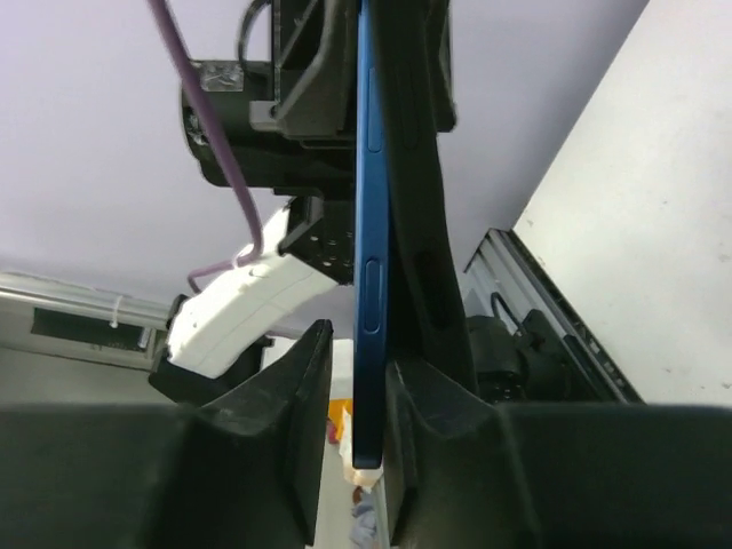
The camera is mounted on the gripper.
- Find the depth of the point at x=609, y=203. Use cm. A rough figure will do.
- 51 centimeters
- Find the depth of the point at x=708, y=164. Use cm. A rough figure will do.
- 40 centimeters
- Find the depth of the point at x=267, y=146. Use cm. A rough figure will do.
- 26 centimeters
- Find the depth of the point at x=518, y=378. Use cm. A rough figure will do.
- 45 centimeters
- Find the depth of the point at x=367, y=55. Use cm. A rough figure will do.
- 10 centimeters
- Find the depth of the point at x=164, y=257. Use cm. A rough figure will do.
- 68 centimeters
